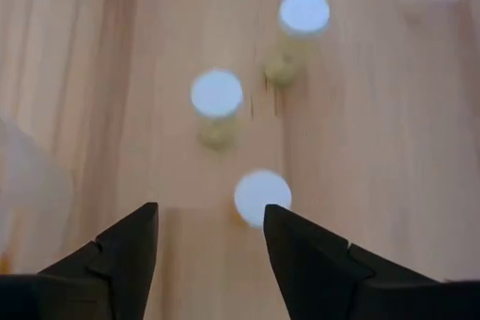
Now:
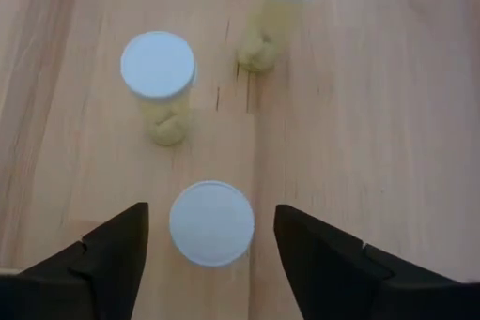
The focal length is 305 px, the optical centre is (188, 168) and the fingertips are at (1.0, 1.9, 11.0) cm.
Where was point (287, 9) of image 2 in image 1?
[304, 42]
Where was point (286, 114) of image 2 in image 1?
[307, 117]
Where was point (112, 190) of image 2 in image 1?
[176, 188]
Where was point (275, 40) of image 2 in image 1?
[295, 61]
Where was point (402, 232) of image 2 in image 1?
[405, 217]
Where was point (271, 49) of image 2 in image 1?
[292, 67]
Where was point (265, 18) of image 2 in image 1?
[286, 45]
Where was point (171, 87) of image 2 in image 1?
[227, 110]
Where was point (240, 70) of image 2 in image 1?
[268, 83]
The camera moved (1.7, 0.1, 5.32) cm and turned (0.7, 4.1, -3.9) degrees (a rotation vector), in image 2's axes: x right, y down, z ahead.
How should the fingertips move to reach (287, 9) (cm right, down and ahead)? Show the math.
Match in image 1: (304, 42)
Lens distortion: small
With the camera's turn undone = (304, 42) rotated by (-0.7, -4.1, 3.9) degrees = (287, 57)
Parallax in y = 57 - 9 = 48 px
Pixels from centre = 57 - 168 = -111 px
Depth = (focal length × move down - pixels from centre × move ahead) / parallax = (305 × 0.1 - (-111) × 5.32) / 48 = (30.5 - (-590.52)) / 48 = 621.02 / 48 = 12.9 cm
Right of the camera = (x - centre x) × depth / focal length = (287 - 188) × 12.9 / 305 = 4.2 cm
Down from the camera = (y - centre y) × depth / focal length = (9 - 168) × 12.9 / 305 = -6.7 cm
From the fingertips = (right, down, depth) - fingertips = (4.2, -6.7, 12.9) - (1.0, 1.9, 11.0) = (3.2, -8.6, 1.9) cm
Would the fingertips close on that exact spot? no
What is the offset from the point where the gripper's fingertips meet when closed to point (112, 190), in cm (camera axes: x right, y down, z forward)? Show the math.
Match in image 1: (176, 188)
Lens distortion: small
With the camera's turn undone = (176, 188) rotated by (-0.7, -4.1, 3.9) degrees = (153, 190)
Parallax in x = 153 - 112 = 41 px
Pixels from centre = 153 - 188 = -35 px
Depth = (focal length × move right - pixels from centre × move ahead) / parallax = (305 × 1.7 - (-35) × 5.32) / 41 = (518.5 - (-186.2)) / 41 = 704.7 / 41 = 17.2 cm
Right of the camera = (x - centre x) × depth / focal length = (112 - 188) × 17.2 / 305 = -4.3 cm
Down from the camera = (y - centre y) × depth / focal length = (190 - 168) × 17.2 / 305 = 1.2 cm
From the fingertips = (right, down, depth) - fingertips = (-4.3, 1.2, 17.2) - (1.0, 1.9, 11.0) = (-5.3, -0.7, 6.2) cm
Would the fingertips close on that exact spot? no
